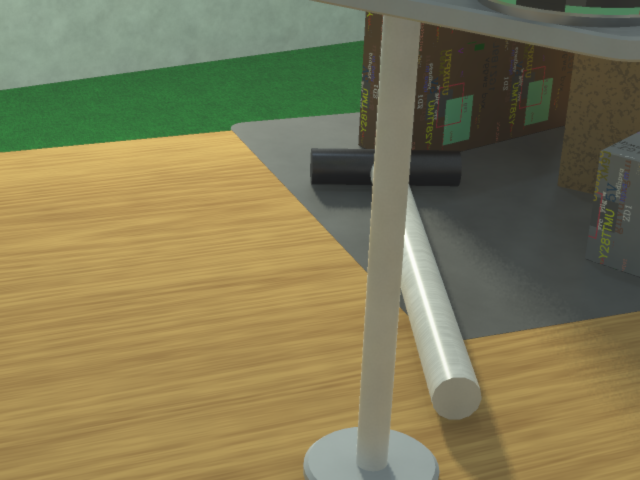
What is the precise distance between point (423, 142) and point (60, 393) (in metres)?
0.416

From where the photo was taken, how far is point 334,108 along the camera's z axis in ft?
11.132

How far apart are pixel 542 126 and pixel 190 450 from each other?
1.803ft

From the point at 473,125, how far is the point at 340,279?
272 mm

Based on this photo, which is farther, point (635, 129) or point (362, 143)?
point (362, 143)

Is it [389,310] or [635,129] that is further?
[635,129]

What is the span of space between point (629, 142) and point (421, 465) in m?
0.312

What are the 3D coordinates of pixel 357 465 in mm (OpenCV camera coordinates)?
(17, 103, 541)

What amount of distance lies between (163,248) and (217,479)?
0.254 m

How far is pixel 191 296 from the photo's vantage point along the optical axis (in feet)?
2.316

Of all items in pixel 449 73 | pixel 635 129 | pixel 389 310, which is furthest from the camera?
pixel 449 73

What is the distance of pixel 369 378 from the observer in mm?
519

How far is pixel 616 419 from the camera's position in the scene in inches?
23.63

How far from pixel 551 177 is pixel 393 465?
42.4cm

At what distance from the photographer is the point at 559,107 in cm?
101.3

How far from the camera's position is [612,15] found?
369mm

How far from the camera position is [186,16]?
3682 mm

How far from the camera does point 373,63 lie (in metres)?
0.921

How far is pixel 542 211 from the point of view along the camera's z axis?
848 mm

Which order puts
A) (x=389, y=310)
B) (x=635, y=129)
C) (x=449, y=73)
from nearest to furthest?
1. (x=389, y=310)
2. (x=635, y=129)
3. (x=449, y=73)

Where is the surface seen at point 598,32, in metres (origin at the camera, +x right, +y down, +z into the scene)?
(0.087, -0.065, 0.369)

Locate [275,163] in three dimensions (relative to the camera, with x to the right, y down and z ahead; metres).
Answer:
(-0.034, -0.059, 0.916)

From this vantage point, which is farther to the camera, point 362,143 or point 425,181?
point 362,143
